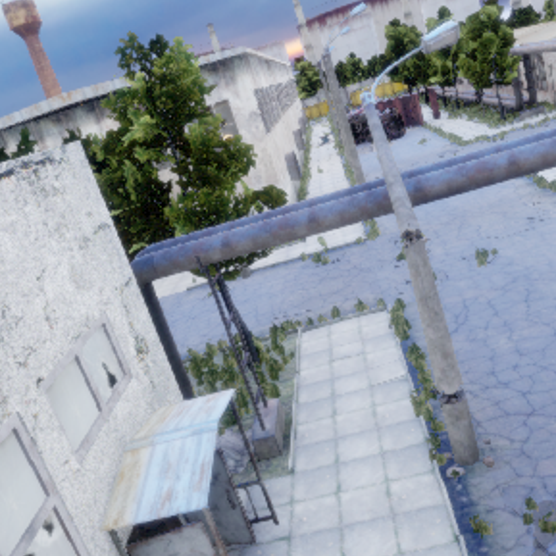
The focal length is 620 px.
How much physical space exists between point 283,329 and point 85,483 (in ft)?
42.6

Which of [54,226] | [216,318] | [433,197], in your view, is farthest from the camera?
[216,318]

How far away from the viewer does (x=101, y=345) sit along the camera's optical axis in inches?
504

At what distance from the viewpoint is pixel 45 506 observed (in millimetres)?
7604

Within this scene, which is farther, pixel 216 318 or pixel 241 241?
pixel 216 318

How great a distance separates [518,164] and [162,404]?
27.6 ft

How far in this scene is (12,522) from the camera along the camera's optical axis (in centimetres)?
1435

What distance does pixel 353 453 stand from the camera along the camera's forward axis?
533 inches

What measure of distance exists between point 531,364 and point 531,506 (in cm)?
505

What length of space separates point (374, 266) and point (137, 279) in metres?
13.9

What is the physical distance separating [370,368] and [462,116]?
48.9 meters

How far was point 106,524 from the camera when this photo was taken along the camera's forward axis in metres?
8.57

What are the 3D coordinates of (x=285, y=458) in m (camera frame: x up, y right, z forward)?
(-4.21, 0.19, 14.14)

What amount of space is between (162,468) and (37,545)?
21.6 feet

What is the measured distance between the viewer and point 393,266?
2451cm

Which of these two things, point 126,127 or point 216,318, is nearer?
point 126,127

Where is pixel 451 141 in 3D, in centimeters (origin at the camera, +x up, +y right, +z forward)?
(1038, 1332, 4719)

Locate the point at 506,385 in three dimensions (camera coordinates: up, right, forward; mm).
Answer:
(-2539, 5357, 14182)

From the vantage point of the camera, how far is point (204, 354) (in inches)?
849

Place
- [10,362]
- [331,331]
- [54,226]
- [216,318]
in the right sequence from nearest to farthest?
1. [10,362]
2. [54,226]
3. [331,331]
4. [216,318]

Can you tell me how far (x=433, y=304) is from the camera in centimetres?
1143

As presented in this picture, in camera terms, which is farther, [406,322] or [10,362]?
[406,322]

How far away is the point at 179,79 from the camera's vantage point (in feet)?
54.1
